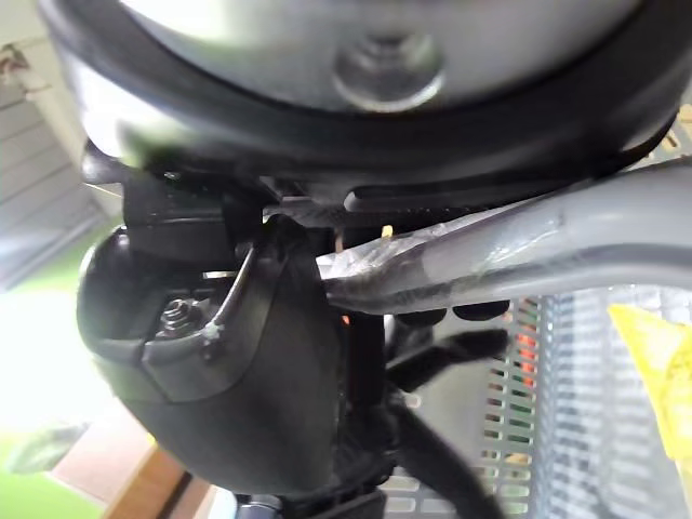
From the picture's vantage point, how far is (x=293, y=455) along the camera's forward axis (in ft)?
0.235

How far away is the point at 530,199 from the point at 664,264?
0.072 feet

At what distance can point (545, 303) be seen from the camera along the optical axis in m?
0.305

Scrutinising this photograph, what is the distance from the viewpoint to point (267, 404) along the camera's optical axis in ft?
0.200

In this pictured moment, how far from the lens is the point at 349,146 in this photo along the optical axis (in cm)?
5.2

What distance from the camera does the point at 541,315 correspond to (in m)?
0.303

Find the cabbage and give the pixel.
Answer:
[660,369]

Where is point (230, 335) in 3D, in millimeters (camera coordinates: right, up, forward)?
(-19, -11, 51)

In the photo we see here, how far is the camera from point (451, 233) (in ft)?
0.225

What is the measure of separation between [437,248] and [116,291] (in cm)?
6.2

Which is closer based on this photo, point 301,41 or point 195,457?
point 301,41

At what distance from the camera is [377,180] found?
2.23 inches

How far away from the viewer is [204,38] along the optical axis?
4.2 cm

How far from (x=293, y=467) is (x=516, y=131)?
0.081 meters

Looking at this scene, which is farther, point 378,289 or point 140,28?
point 378,289

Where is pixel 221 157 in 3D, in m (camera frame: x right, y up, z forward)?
(-0.021, 0.017, 0.051)

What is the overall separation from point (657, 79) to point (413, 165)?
3.7 centimetres
